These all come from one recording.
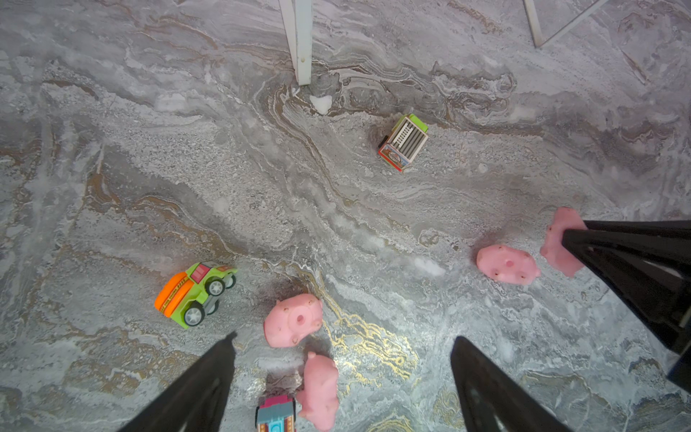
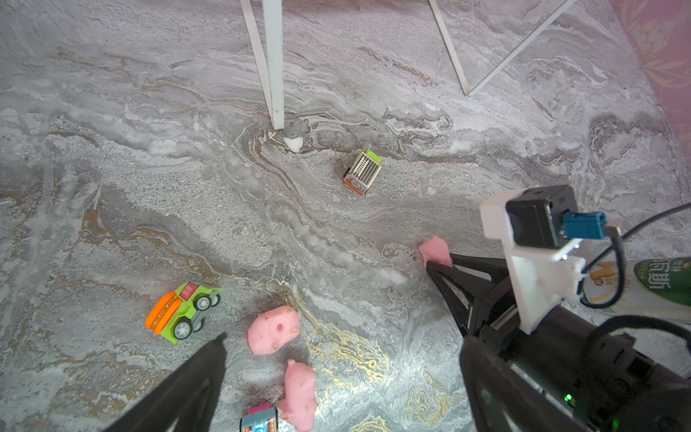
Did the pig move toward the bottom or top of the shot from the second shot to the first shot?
top

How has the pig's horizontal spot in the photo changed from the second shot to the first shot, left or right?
right

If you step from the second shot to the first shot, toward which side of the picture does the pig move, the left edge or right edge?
right edge

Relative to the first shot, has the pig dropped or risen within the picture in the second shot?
dropped

